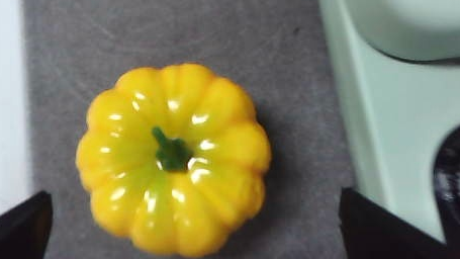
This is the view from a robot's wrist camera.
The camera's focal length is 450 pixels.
width across the pumpkin (centimeters) = 7.5
the pumpkin camera depth (centimeters) = 16.7
